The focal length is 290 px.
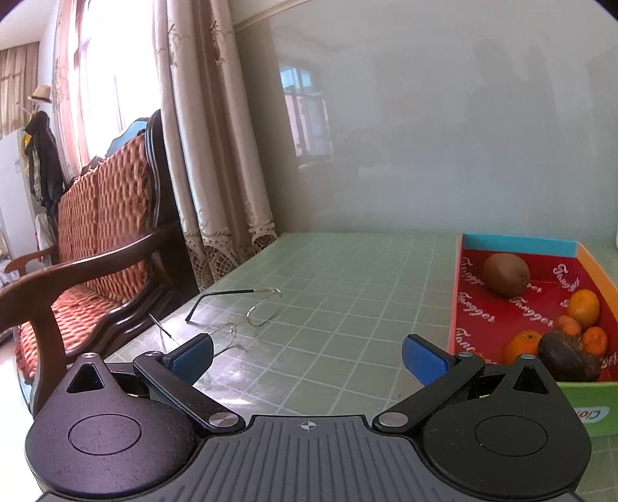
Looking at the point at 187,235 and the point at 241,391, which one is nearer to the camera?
the point at 241,391

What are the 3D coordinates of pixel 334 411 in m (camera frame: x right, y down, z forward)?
(0.018, 0.104, 0.188)

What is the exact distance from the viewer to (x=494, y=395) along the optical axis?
0.063 metres

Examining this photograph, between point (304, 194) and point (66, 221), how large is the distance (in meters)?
1.518

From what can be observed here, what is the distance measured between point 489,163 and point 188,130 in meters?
0.571

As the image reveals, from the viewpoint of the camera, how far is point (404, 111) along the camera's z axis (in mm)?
443

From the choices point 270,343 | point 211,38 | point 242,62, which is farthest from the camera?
point 242,62

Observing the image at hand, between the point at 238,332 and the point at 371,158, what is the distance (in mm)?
399

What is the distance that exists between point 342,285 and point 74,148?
5.908 feet

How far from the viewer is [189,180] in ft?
1.785

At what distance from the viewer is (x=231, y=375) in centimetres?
23.8

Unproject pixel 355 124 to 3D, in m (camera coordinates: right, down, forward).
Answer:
(0.089, -0.272, 0.497)

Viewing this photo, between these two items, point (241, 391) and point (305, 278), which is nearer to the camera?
point (241, 391)

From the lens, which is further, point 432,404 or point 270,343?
point 270,343

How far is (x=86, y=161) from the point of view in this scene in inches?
49.93

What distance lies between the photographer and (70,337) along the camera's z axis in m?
0.556

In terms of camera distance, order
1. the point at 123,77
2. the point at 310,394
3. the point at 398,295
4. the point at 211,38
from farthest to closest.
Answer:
the point at 123,77 > the point at 211,38 > the point at 398,295 > the point at 310,394

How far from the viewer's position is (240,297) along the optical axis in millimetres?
371

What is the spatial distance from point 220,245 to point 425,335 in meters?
0.467

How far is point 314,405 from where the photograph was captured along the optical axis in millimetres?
197

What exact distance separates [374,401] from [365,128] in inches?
18.58

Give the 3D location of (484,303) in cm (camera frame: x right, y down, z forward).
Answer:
(18.7, 3.9, 26.5)

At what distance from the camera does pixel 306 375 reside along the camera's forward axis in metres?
0.228
